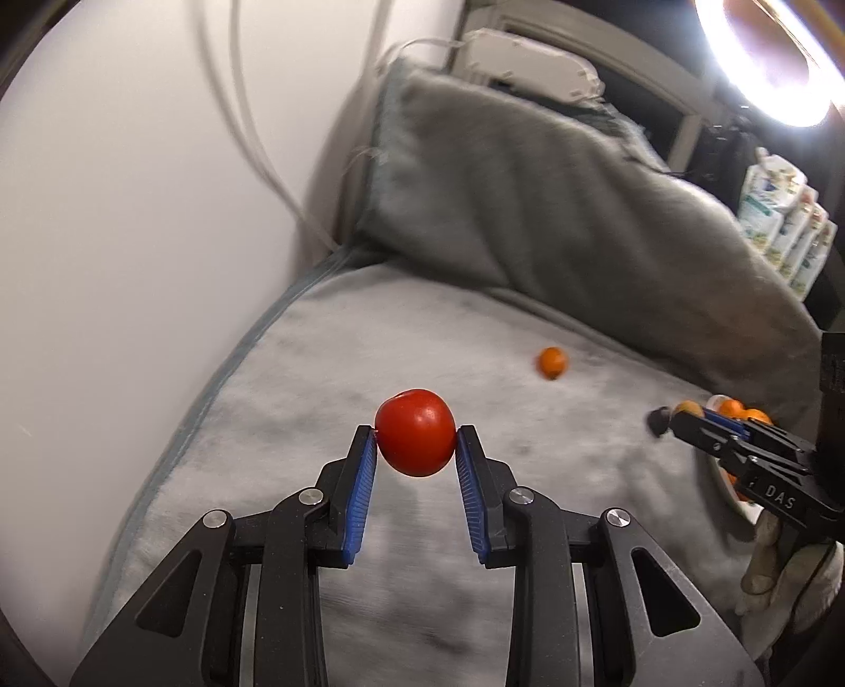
**Question:** Is the small orange fruit at [553, 361] at a smaller or larger distance from the camera than the red tomato at [415, 423]? Select closer or farther.
[A] closer
[B] farther
**Answer:** B

**Question:** Across the image, toward the small orange fruit at [553, 361], which way does the red tomato at [415, 423] need to go? Left or right?
[A] right
[B] left
**Answer:** A

**Question:** Is the width of the red tomato at [415, 423] shorter than 7 cm?
[A] Yes
[B] No
**Answer:** A

